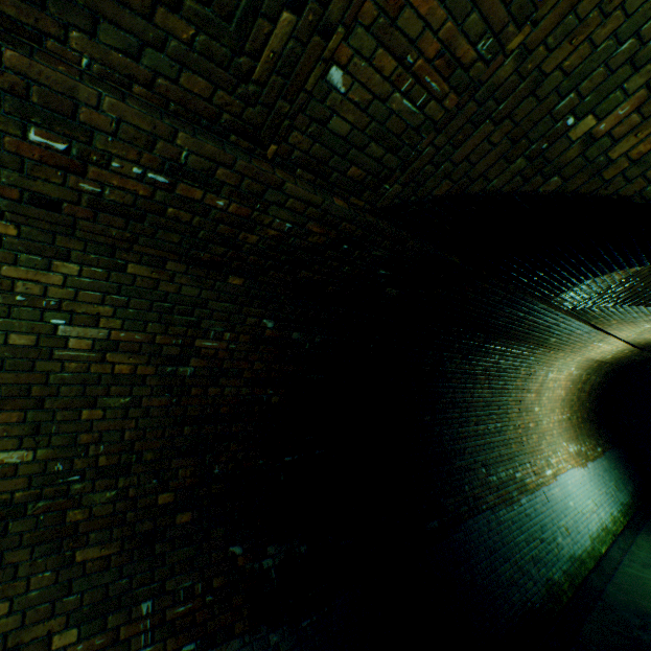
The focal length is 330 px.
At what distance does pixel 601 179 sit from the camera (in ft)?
7.45

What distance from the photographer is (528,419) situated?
8.34 metres

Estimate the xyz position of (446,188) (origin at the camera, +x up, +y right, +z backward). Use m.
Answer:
(1.00, 0.88, -2.44)

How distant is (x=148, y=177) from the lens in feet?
5.77

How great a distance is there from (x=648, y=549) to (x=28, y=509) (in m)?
12.1

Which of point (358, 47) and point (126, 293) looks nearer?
point (358, 47)

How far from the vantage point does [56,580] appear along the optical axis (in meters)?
2.32

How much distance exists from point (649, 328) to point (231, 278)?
1080cm

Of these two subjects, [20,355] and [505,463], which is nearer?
[20,355]

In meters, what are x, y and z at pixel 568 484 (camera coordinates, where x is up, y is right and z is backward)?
(-3.96, 6.06, -8.41)

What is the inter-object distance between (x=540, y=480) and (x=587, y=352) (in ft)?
11.4

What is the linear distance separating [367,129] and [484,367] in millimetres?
5494

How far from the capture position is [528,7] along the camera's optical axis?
1695 mm

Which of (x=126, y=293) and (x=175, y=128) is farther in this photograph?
(x=126, y=293)

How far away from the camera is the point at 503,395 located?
7325mm

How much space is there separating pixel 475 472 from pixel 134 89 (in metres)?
6.99

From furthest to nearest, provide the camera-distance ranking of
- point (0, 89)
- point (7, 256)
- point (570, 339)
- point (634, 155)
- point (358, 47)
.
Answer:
1. point (570, 339)
2. point (634, 155)
3. point (7, 256)
4. point (358, 47)
5. point (0, 89)

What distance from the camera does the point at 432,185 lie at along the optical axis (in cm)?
243

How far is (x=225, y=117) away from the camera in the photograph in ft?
5.59

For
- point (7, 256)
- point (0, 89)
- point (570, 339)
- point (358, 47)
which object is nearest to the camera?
point (0, 89)

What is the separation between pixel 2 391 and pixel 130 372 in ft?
2.44

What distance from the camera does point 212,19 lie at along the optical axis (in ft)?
4.24

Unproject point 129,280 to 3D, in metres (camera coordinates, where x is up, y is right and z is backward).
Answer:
(0.32, -1.39, -2.34)
